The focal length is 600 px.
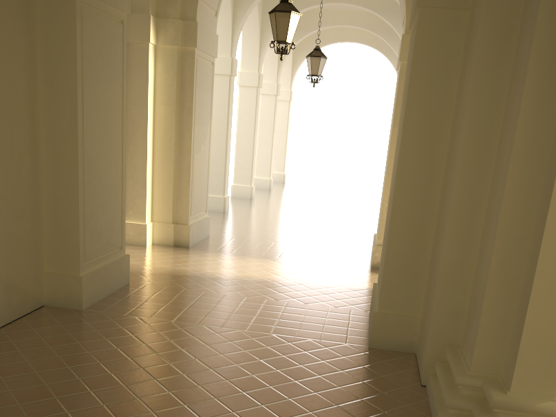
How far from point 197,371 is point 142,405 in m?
0.89

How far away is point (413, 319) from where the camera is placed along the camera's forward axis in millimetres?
6675

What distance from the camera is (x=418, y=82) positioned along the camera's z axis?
6.47 metres

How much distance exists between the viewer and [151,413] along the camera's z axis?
4.72 metres

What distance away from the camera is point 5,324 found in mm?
6565

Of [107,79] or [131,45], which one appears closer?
[107,79]

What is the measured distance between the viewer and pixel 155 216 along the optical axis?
11686mm

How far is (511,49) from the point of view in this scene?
536 centimetres

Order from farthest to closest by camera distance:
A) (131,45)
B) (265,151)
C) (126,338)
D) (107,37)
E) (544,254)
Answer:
(265,151), (131,45), (107,37), (126,338), (544,254)

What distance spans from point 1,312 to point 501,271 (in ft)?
16.8

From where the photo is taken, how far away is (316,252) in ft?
40.1

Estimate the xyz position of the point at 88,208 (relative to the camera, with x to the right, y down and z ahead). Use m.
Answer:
(-2.31, 0.00, 7.43)

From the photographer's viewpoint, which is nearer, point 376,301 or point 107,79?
point 376,301

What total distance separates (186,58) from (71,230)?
5.11 m

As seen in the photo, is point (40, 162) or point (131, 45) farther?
point (131, 45)

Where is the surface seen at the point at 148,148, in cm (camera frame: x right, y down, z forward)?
(-235, -106, 1133)

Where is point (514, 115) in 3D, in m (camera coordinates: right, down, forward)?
(1.81, -0.70, 4.84)

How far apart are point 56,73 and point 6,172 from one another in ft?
4.24

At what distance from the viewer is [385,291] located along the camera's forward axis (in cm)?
674

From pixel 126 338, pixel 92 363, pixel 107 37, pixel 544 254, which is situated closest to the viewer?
pixel 544 254

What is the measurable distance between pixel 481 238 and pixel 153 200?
746 cm

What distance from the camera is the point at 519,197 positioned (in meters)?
4.74

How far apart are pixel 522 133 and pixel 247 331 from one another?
3.75m
